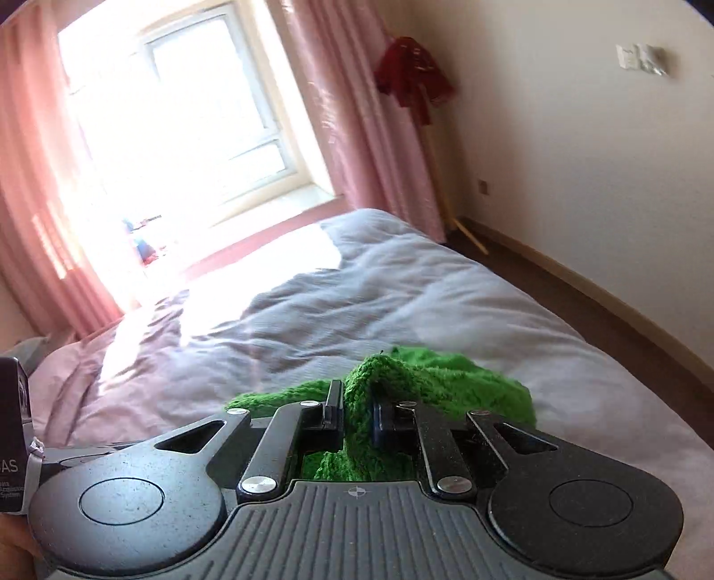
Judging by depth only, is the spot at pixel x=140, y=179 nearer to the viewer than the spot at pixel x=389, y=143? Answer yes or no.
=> No.
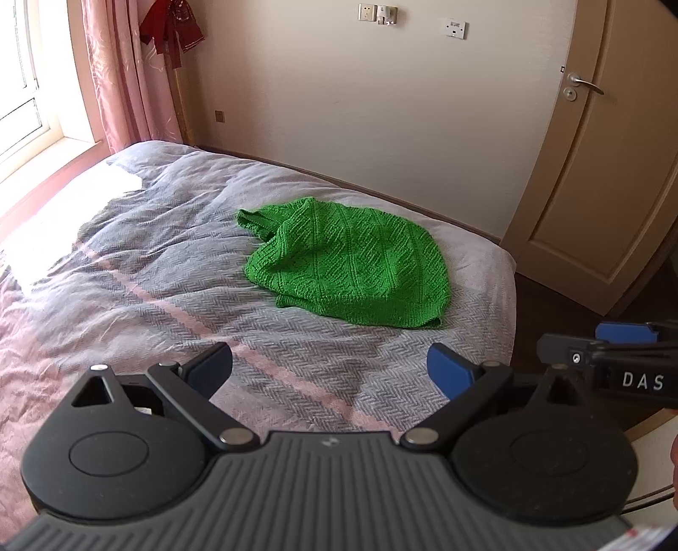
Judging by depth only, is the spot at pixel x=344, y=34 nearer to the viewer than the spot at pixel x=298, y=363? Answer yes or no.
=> No.
